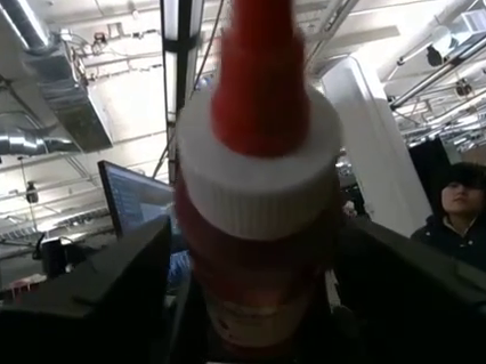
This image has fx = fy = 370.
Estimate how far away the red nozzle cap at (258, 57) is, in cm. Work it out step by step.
Physical size ≈ 1.1 cm
Edge pixels: (222, 60), (302, 54)
Size in the image = √((302 − 222)² + (60 − 54)²) = 80 px
Depth = focal length × physical size ÷ size in the image = 370 × 1.1 ÷ 80 = 5.1 cm
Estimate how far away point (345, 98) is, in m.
3.676
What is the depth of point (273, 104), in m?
0.054
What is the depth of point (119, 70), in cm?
309.3
